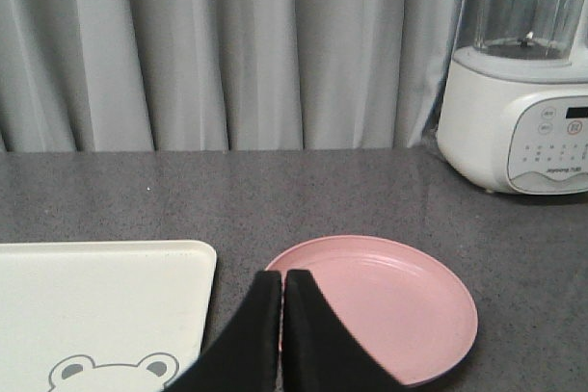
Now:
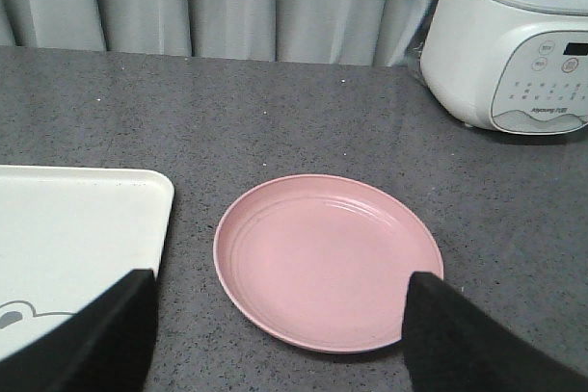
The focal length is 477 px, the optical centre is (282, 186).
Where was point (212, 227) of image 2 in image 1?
hidden
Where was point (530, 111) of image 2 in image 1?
[545, 171]
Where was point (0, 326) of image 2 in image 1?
[63, 376]
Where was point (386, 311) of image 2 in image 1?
[424, 353]
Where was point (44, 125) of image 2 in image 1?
[101, 211]
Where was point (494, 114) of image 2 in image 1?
[511, 176]
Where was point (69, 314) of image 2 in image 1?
[125, 364]
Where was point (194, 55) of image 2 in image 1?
[230, 149]
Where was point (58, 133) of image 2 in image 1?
[113, 216]
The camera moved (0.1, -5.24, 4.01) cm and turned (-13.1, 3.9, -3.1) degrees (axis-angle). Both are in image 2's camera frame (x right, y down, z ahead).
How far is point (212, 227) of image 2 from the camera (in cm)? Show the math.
In image 1: hidden, so can't triangulate
Depth ≈ 46.0 cm
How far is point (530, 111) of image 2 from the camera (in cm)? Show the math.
In image 1: (545, 171)
Lens distortion: small
Corrected for the turn = (545, 171) rotated by (13.1, -3.9, 3.1) degrees = (515, 75)
Parallax in y = 75 - 111 = -36 px
Pixels from centre = 75 - 186 = -111 px
Depth = (focal length · move down - pixels from centre · move ahead) / parallax = (477 · (-5.24) - (-111) · 4.01) / (-36) = (-2499.48 - (-445.11)) / (-36) = -2054.37 / (-36) = 57.1 cm
